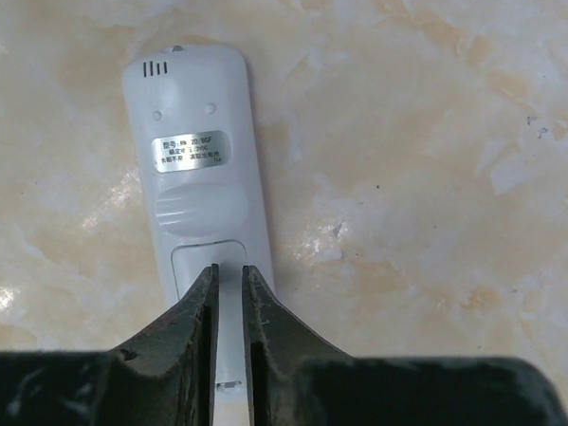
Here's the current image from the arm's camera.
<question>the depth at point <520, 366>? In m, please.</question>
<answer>Depth: 0.037 meters.</answer>
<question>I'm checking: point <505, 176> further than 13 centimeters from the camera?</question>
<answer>Yes</answer>
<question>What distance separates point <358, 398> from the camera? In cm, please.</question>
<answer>It's 3.3 centimeters away.</answer>
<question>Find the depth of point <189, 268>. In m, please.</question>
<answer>The depth is 0.149 meters.</answer>
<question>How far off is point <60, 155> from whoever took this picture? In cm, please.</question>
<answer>That's 15.6 centimeters.</answer>
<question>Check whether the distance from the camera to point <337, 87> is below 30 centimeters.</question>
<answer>Yes</answer>
